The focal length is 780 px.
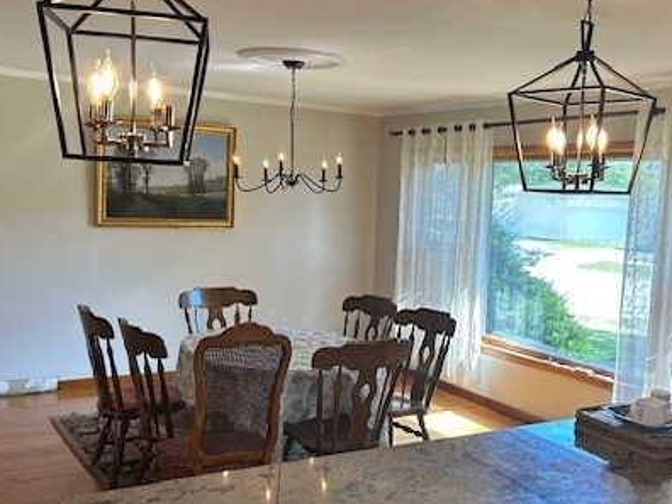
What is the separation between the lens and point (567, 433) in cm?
242

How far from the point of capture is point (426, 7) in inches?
122

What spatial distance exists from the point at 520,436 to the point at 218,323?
3.37m

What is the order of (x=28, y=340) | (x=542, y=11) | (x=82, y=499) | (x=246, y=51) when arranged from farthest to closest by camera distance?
(x=28, y=340) → (x=246, y=51) → (x=542, y=11) → (x=82, y=499)

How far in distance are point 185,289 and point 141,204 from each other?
30.2 inches

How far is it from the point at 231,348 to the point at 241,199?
11.6 ft

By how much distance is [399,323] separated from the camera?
15.4 ft

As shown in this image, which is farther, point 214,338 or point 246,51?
point 246,51

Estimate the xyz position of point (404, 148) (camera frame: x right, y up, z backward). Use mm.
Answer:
(598, 893, -6741)

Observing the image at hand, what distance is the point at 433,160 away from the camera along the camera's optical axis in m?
6.40

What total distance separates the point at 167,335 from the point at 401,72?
299 centimetres

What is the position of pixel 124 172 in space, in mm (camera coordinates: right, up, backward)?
(-1628, 615, -6219)

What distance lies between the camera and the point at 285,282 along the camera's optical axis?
22.7 feet

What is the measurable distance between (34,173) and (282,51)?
2.58 meters

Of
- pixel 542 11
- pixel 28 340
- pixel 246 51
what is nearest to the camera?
pixel 542 11

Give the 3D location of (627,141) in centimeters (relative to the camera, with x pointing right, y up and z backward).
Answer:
(182, 69, -479)

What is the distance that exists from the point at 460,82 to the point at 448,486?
3616 mm

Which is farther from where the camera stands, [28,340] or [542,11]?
[28,340]

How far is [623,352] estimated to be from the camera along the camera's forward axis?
15.0 feet

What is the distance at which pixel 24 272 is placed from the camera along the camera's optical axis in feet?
19.5

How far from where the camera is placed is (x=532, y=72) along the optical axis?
14.6ft

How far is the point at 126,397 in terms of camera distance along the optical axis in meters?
4.30

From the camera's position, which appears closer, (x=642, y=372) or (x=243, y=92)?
(x=642, y=372)
